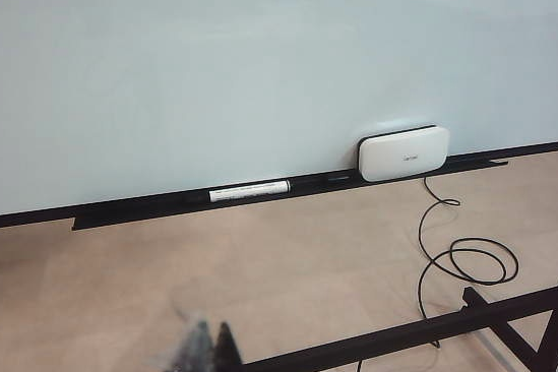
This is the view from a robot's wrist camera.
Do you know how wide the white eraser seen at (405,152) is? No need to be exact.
6 cm
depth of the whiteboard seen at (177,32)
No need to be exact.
50 cm
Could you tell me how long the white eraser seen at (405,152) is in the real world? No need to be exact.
13 cm
